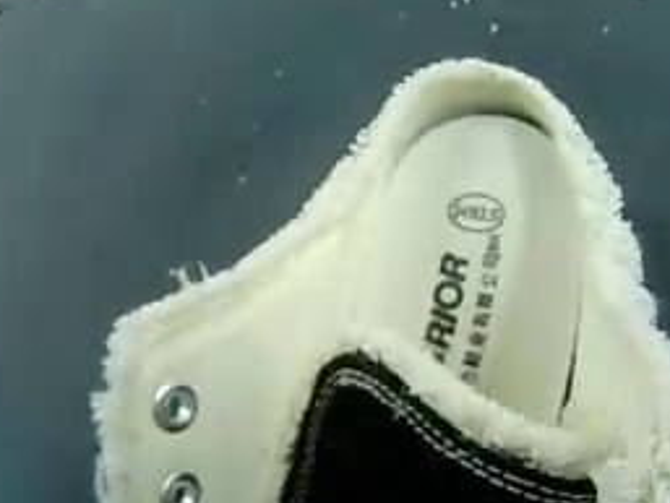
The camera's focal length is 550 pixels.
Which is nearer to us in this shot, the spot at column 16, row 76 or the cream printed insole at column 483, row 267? the cream printed insole at column 483, row 267
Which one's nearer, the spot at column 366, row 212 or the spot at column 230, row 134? the spot at column 366, row 212
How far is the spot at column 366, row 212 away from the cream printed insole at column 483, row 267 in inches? around 1.4 in
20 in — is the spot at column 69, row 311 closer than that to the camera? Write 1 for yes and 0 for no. 1
